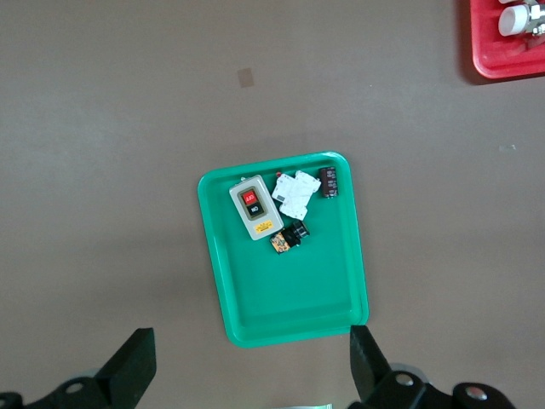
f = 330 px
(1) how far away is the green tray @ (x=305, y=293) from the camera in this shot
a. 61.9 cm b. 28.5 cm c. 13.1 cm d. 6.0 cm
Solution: a. 61.9 cm
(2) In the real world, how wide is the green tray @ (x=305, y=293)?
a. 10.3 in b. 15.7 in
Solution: a. 10.3 in
